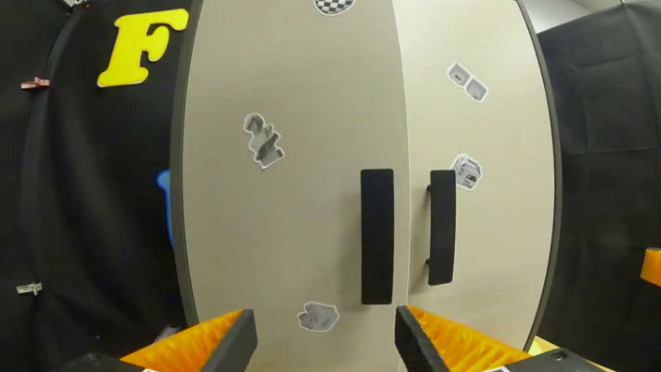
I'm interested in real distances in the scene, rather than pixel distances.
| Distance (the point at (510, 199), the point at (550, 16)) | 145.0 centimetres |
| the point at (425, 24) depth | 32.0 centimetres |
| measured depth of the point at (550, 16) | 94.9 centimetres |
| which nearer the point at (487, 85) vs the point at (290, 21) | the point at (290, 21) |
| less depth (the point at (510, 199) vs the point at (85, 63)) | the point at (510, 199) |
